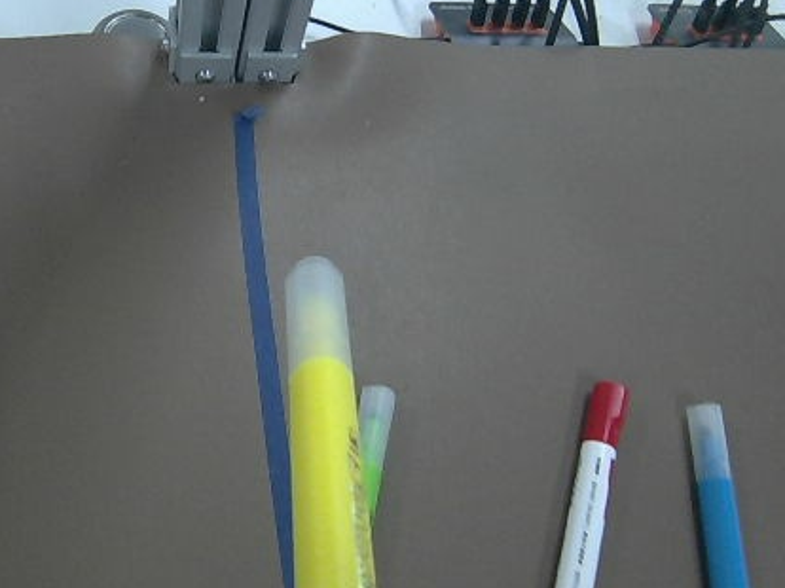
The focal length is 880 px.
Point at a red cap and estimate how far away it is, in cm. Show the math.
Pixel: (611, 397)
Endpoints: (600, 441), (614, 382)
Apparent size = √((614 - 600)² + (441 - 382)²) = 61 px
Real size ≈ 2.9 cm
Distance from the camera = focal length × real size / apparent size = 880 × 2.9 / 61 = 41.8 cm
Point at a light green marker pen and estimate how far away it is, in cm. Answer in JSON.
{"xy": [374, 397], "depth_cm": 39.7}
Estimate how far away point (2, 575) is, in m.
0.347
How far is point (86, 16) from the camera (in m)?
0.601
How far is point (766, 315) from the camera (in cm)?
45.9
